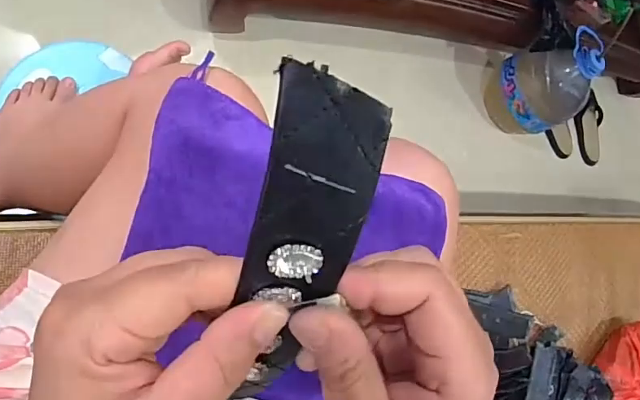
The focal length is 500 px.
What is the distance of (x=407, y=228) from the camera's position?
438 mm

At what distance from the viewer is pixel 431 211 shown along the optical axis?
0.440 m

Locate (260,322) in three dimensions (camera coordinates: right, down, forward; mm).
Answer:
(-19, 40, 159)

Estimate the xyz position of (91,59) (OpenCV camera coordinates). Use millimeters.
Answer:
(-339, -225, 694)

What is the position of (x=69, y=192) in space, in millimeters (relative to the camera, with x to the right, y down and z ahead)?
(-229, -10, 422)

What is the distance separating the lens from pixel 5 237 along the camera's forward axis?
1.477ft

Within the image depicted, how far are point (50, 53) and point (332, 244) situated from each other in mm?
702

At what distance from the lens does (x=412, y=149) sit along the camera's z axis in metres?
0.490

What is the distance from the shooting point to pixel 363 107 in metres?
0.147

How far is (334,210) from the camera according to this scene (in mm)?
156

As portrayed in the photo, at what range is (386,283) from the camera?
0.171 meters

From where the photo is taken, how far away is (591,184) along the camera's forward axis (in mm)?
1324

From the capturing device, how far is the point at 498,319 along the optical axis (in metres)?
0.613
